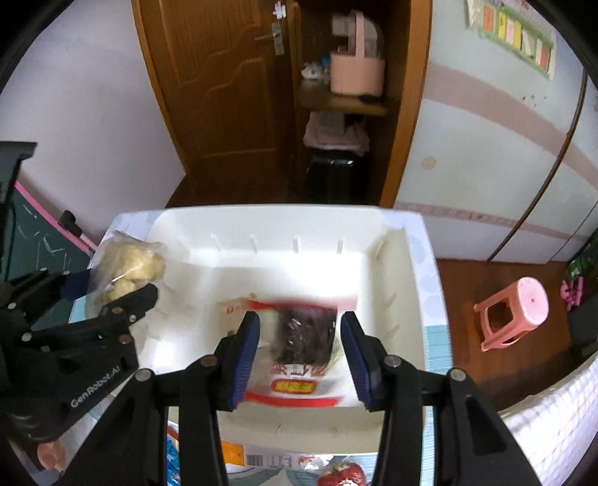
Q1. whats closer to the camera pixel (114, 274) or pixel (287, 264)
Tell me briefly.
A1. Pixel (114, 274).

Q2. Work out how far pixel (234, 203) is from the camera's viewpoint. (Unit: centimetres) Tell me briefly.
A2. I'd estimate 134 cm.

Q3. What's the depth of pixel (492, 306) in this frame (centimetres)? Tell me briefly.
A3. Roughly 88 cm.

